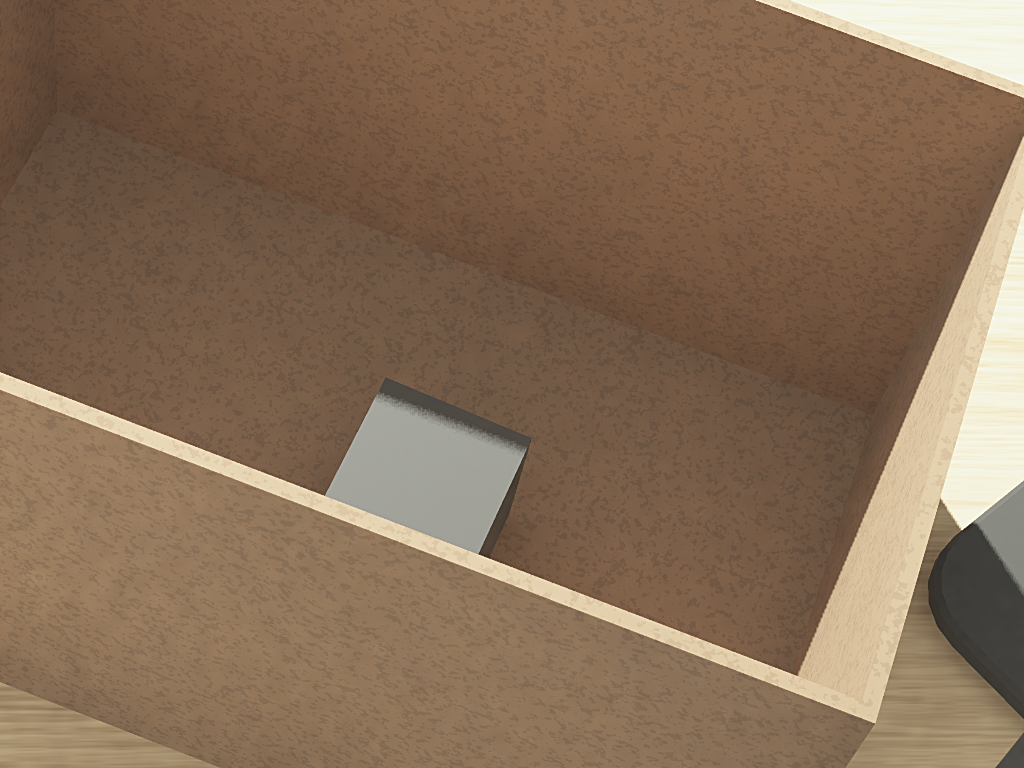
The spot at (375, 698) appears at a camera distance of sixty-three centimetres.
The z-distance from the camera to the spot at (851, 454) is seventy-nine centimetres.
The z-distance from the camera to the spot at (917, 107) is sixty-seven centimetres.
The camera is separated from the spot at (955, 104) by sixty-seven centimetres.
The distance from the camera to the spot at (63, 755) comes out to seventy centimetres.
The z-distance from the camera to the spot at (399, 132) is seventy-six centimetres.
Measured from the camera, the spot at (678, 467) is seventy-eight centimetres away.
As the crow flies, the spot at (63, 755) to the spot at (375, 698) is twelve centimetres.
